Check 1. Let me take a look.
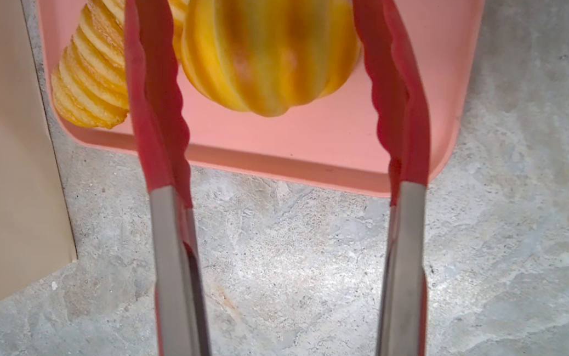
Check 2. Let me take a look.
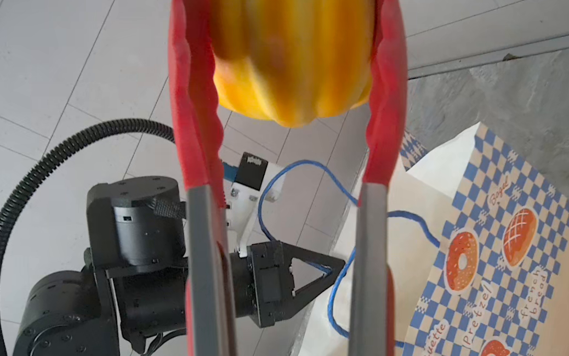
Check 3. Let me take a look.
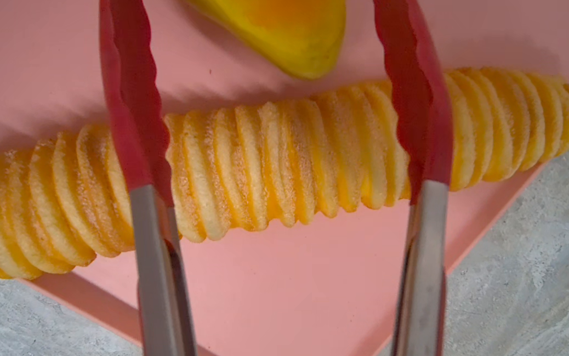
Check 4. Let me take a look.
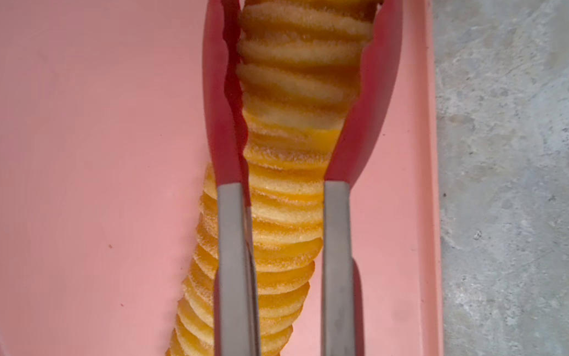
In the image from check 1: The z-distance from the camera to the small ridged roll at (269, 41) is 16.7 cm.
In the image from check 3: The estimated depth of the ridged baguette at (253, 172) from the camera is 16.7 cm.
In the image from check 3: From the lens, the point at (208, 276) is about 21.2 cm away.
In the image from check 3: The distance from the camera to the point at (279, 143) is 16.9 cm.
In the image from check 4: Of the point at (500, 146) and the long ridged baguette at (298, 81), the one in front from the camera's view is the long ridged baguette at (298, 81).
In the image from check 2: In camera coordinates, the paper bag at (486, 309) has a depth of 31.8 cm.
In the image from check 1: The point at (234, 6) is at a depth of 16.5 cm.
